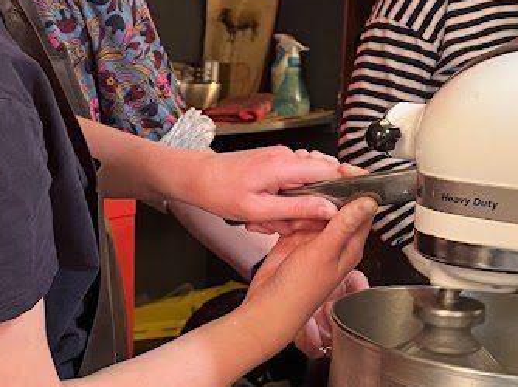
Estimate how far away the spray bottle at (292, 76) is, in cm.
276.0
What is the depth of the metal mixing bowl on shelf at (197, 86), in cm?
265.2
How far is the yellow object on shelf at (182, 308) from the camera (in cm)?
262.5
